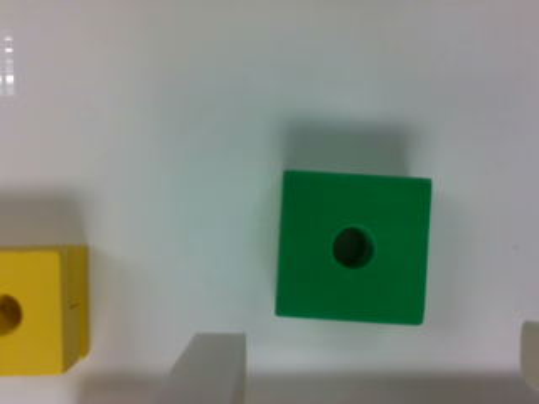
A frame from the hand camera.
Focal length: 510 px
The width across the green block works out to 5.9 cm.
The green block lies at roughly 23.1 cm from the camera.
